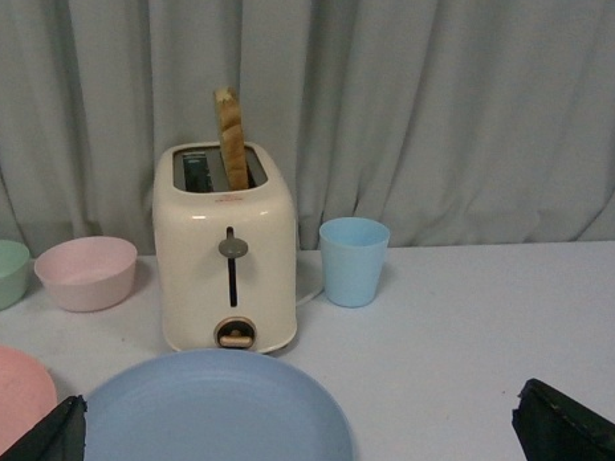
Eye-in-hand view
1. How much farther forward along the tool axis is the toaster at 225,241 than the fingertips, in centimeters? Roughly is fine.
approx. 32cm
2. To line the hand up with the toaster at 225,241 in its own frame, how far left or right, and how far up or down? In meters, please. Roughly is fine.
left 0.02m and down 0.12m
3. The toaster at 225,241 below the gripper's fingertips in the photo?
no
